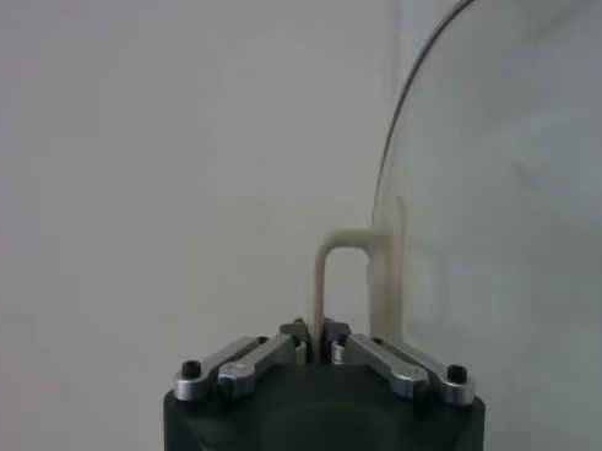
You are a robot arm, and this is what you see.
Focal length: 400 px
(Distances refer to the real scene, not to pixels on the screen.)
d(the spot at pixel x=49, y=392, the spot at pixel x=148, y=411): 133 millimeters
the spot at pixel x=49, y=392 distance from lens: 525 millimeters
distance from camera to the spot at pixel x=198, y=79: 527 millimeters
